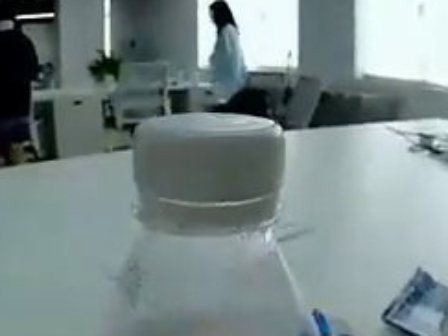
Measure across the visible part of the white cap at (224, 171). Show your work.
True span ≈ 3.0 cm
Opposite edges: (133, 171), (282, 171)
Span in pixels = 282 − 133 = 149 px
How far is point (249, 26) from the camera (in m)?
3.728
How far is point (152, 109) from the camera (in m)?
3.266
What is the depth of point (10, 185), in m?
0.738
